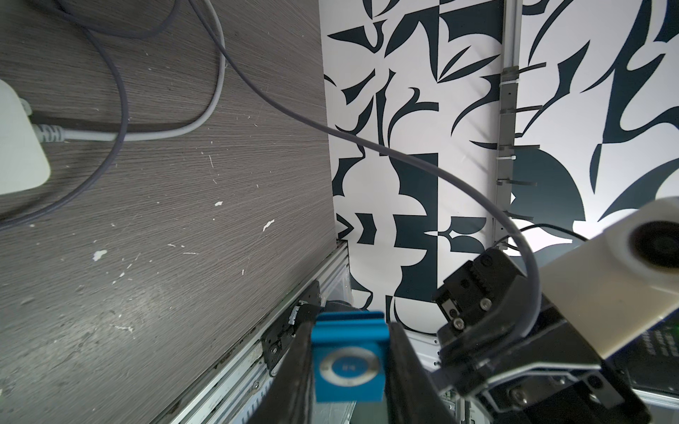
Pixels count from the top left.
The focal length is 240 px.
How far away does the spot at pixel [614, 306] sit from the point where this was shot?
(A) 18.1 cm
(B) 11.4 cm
B
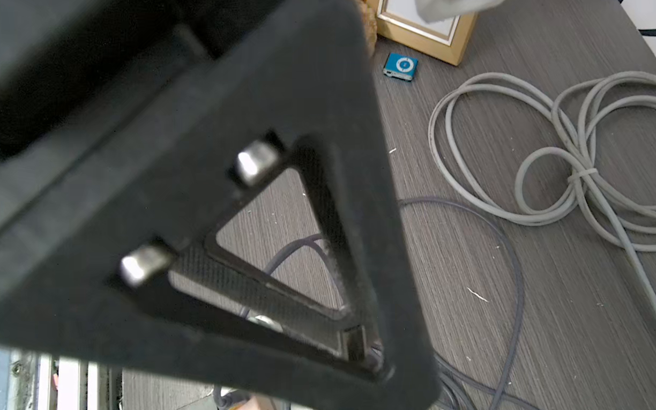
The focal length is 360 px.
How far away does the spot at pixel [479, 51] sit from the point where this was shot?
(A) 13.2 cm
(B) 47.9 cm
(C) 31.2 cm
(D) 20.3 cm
B
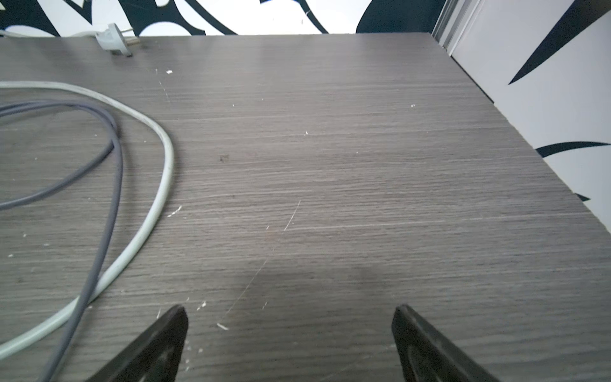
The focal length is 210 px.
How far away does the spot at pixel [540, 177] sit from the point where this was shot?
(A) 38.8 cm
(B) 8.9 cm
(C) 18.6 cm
C
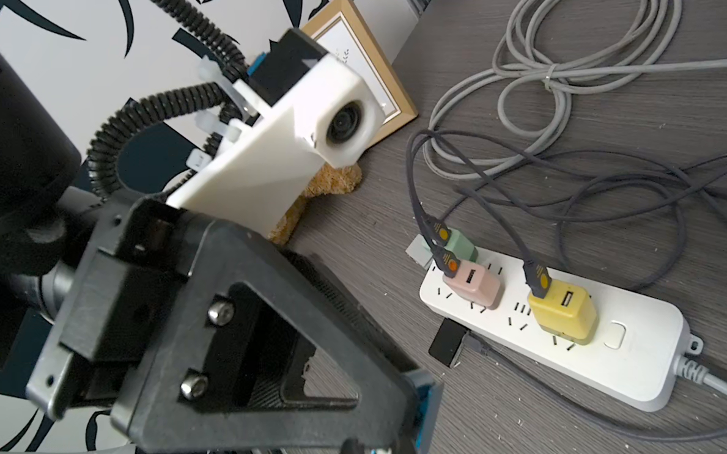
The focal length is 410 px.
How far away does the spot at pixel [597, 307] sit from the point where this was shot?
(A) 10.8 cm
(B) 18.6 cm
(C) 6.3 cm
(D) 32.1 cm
D
